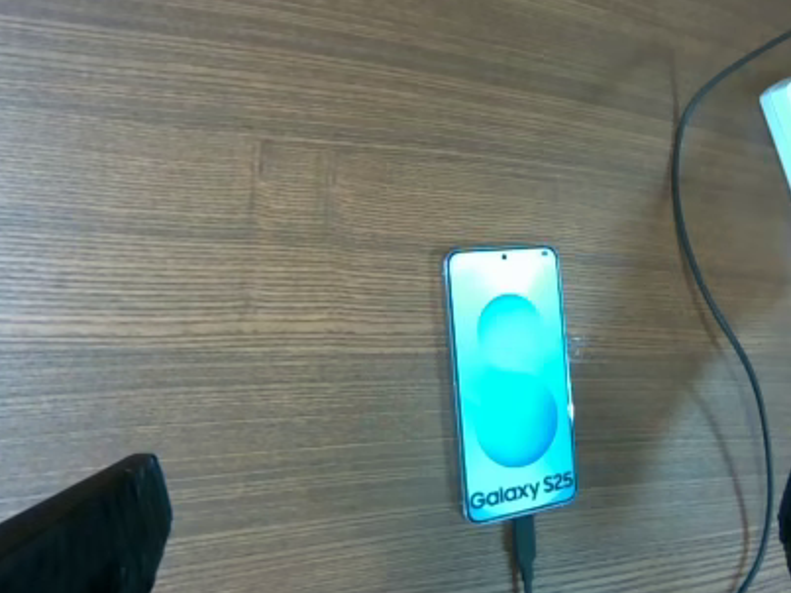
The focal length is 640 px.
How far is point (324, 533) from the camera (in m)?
0.308
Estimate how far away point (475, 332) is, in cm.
34.5
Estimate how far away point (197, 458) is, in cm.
28.6
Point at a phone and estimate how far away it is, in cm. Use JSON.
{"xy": [505, 291], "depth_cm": 35.5}
